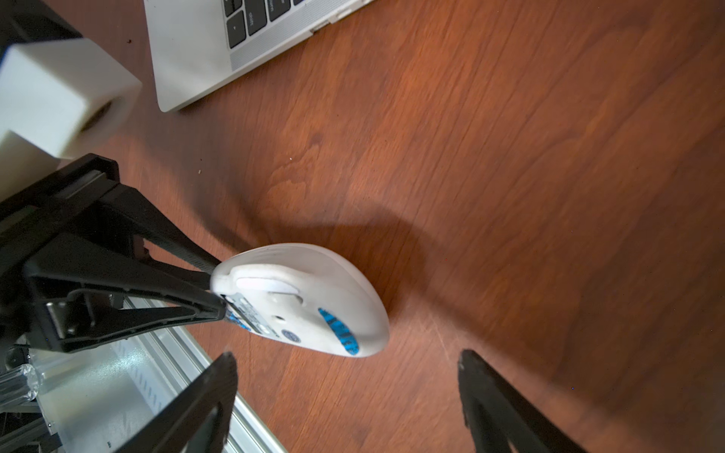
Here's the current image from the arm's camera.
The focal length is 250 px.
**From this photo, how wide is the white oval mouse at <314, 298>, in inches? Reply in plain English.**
Width-wise, the white oval mouse at <314, 298> comes in at 2.1 in.

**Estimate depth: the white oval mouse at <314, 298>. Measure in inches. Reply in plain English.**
The white oval mouse at <314, 298> is at a depth of 4.5 in.

